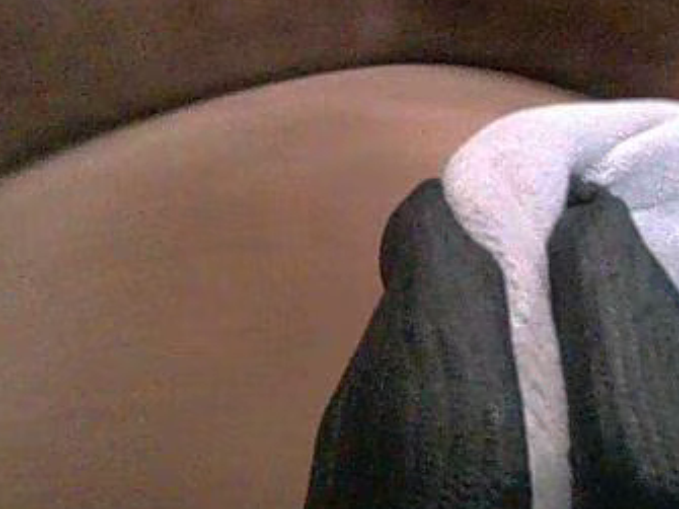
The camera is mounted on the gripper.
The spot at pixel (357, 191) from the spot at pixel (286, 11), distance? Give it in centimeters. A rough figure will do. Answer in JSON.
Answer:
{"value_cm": 19}
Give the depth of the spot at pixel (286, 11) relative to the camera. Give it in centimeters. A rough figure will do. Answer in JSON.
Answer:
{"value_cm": 65}
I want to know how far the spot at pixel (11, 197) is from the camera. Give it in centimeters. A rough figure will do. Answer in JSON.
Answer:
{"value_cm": 58}
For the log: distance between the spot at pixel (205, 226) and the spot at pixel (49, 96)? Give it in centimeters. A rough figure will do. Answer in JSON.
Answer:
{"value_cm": 17}
